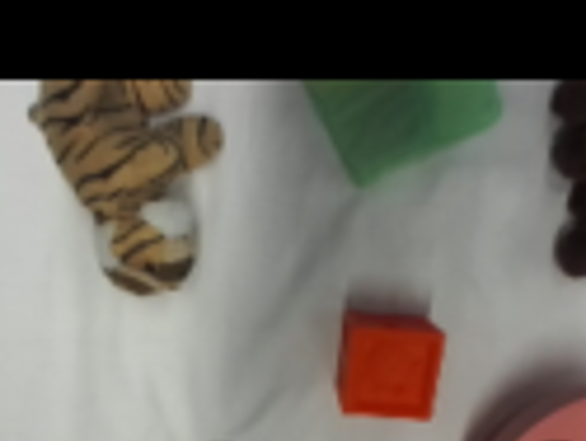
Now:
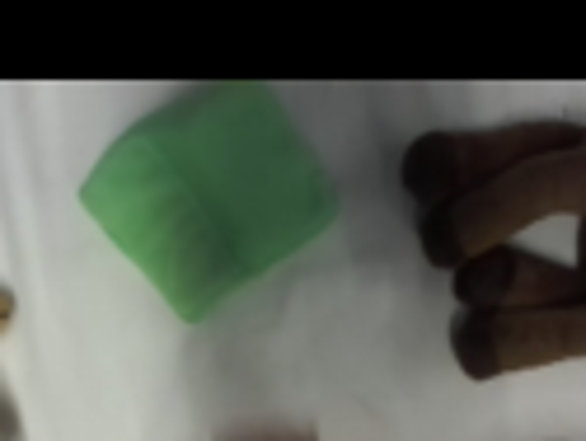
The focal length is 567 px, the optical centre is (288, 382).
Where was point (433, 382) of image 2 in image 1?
[533, 276]
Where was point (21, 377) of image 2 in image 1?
[210, 204]
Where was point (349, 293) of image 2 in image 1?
[486, 188]
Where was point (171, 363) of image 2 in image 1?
[332, 217]
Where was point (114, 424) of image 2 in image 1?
[274, 259]
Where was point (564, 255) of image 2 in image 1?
out of view
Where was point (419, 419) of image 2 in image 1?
[514, 306]
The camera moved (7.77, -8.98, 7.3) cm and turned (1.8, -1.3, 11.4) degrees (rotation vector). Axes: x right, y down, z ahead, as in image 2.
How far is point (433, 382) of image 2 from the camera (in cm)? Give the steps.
In image 1: (533, 276)
Lens distortion: small
Without the rotation = (533, 276) rotated by (-1.8, 1.3, -11.4) degrees = (522, 246)
Disparity in y = 246 − 382 = -136 px
Pixels from centre = 246 − 382 = -136 px
Depth = (focal length × move down − pixels from centre × move ahead) ÷ disparity = (567 × (-8.98) − (-136) × 7.3) ÷ (-136) = (-5091.66 − (-992.8)) ÷ (-136) = -4098.86 ÷ (-136) = 30.1 cm
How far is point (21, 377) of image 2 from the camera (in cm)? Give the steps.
In image 1: (210, 204)
Lens distortion: small
Without the rotation = (210, 204) rotated by (-1.8, 1.3, -11.4) degrees = (192, 241)
Disparity in x = 192 − 21 = 171 px
Pixels from centre = 192 − 288 = -96 px
Depth = (focal length × move right − pixels from centre × move ahead) ÷ disparity = (567 × 7.77 − (-96) × 7.3) ÷ 171 = (4405.59 − (-700.8)) ÷ 171 = 5106.39 ÷ 171 = 29.9 cm
